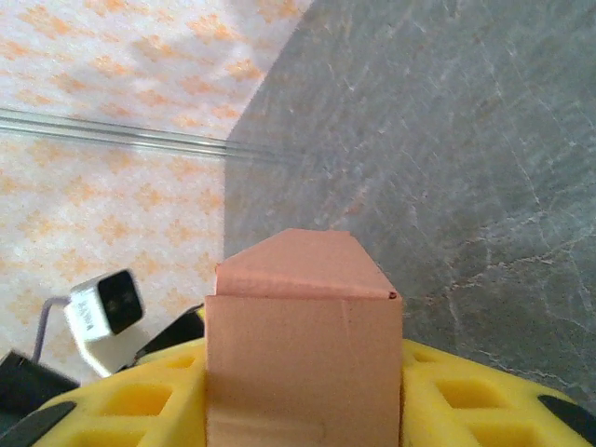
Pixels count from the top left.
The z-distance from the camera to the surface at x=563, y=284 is 15.2 cm.
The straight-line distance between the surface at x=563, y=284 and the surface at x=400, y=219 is 11.0 cm.
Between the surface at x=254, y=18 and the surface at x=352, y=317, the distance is 45.4 cm.
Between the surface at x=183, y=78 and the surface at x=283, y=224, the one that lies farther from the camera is the surface at x=183, y=78.
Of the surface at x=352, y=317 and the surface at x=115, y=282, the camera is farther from the surface at x=115, y=282.
